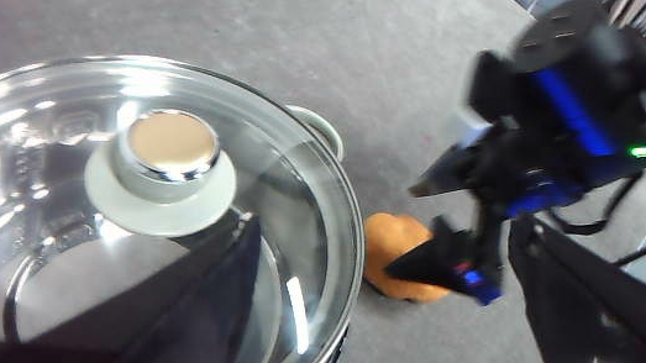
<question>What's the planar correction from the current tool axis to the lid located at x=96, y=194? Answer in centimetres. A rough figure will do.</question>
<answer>Left by 14 cm; down by 6 cm</answer>
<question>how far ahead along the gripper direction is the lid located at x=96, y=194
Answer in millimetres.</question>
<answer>125 mm</answer>
